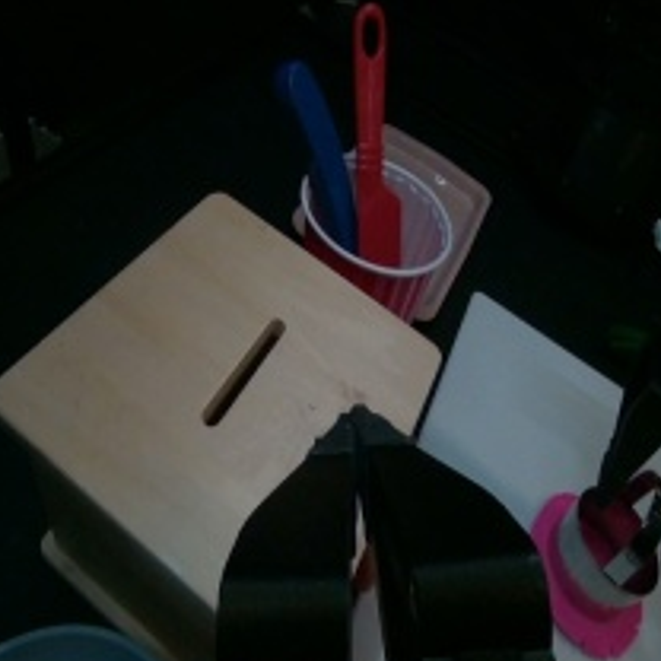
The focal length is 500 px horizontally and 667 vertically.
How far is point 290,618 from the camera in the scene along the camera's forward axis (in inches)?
2.74

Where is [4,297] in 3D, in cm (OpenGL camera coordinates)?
(-23.3, 1.8, -35.4)

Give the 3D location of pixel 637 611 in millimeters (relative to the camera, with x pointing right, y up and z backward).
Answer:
(194, -133, -304)

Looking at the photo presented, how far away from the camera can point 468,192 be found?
55.4 centimetres

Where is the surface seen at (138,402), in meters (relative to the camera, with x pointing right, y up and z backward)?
(-0.080, -0.022, -0.207)

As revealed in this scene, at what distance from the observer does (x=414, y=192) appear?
0.339 metres

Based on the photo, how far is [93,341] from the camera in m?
0.218

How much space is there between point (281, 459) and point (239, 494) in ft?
0.068

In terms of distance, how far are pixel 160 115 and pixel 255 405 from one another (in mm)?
388

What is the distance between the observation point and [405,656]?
10.2 centimetres

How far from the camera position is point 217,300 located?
0.810 feet

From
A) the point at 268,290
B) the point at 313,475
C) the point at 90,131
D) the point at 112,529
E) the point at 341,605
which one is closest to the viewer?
the point at 341,605

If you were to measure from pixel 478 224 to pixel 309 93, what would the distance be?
0.278 metres

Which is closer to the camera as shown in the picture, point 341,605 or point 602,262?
point 341,605

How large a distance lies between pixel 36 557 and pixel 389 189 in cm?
26.9

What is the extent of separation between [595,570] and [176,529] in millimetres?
238

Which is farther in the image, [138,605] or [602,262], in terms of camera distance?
[602,262]

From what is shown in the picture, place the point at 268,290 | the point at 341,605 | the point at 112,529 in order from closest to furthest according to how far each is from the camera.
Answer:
the point at 341,605 → the point at 112,529 → the point at 268,290

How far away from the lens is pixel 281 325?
0.249 m

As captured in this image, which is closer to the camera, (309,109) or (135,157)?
(309,109)

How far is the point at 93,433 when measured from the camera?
19.5 cm

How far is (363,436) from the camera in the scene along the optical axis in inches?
4.75

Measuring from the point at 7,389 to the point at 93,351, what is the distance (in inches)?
1.33
